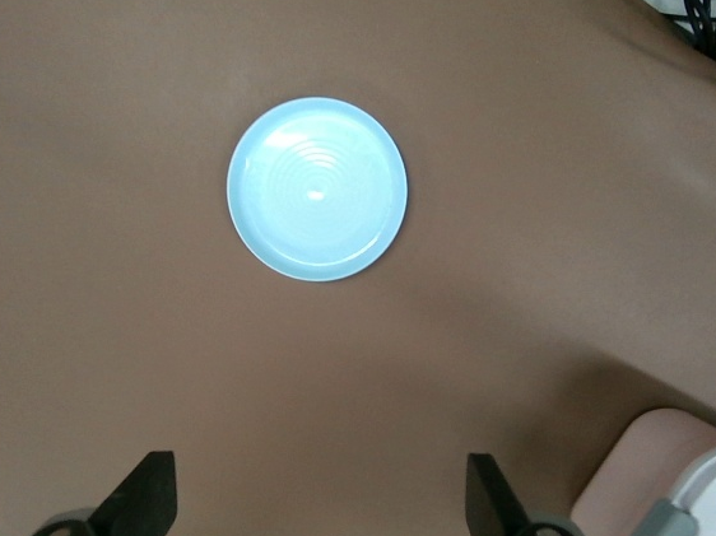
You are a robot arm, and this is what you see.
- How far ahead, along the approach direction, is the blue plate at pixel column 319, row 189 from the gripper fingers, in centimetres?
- About 36.7 cm.
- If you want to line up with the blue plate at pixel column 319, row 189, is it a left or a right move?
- Left.
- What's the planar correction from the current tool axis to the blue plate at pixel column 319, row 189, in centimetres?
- Left by 2.5 cm, up by 14.1 cm.
